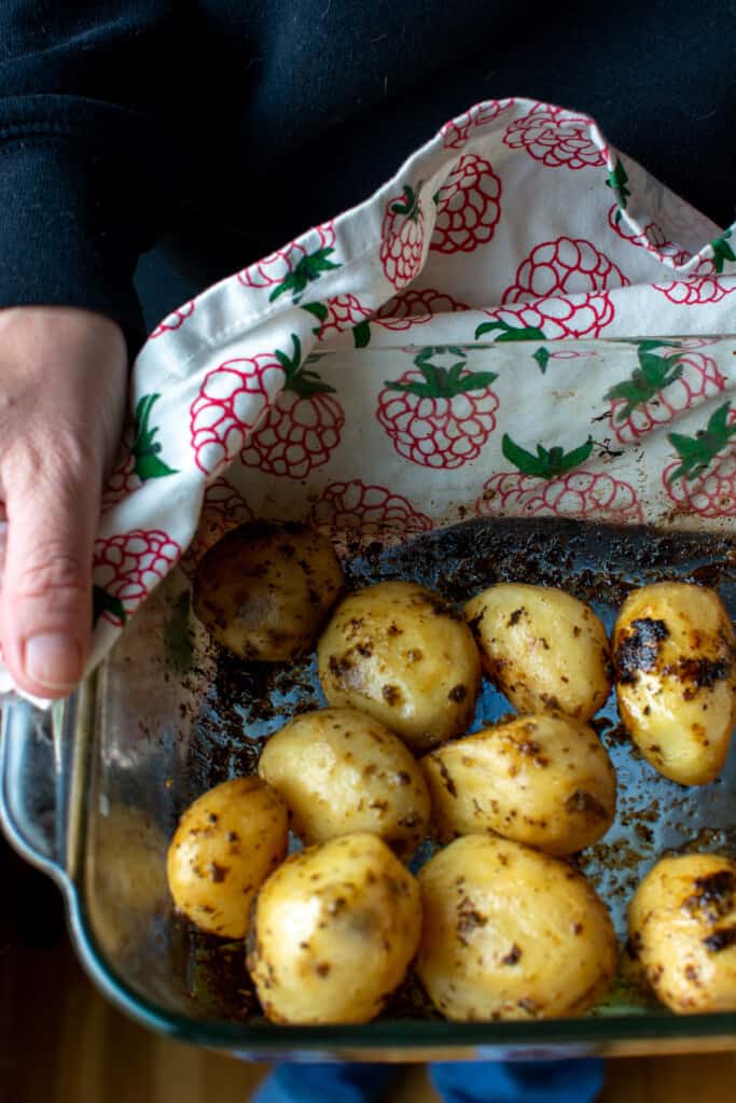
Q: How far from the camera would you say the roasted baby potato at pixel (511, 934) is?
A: 41.8 centimetres.
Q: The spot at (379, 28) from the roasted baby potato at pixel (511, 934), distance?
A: 28.1 centimetres.
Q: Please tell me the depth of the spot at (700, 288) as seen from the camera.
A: 51.6 centimetres.
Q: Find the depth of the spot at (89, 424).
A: 45.1 centimetres.
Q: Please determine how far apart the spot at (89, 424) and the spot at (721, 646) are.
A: 19.9 centimetres.
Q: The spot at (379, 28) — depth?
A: 49.9 centimetres.
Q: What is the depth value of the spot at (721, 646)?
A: 47.7 centimetres.
